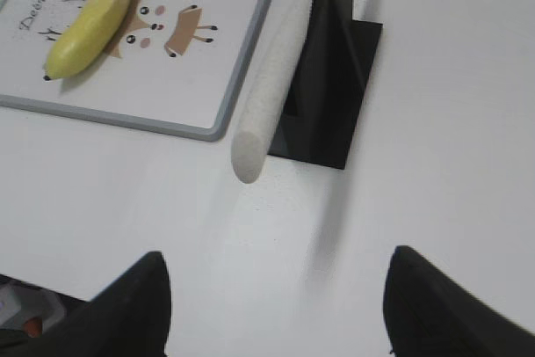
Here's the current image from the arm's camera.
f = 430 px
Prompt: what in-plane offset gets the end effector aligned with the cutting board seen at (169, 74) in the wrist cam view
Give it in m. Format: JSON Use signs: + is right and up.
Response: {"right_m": -0.100, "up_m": 0.006}

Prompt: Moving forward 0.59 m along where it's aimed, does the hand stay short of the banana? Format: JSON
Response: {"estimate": false}

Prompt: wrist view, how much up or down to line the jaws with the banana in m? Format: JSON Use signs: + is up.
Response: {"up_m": 0.034}

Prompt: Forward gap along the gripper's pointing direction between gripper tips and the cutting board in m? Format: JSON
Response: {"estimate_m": 0.334}

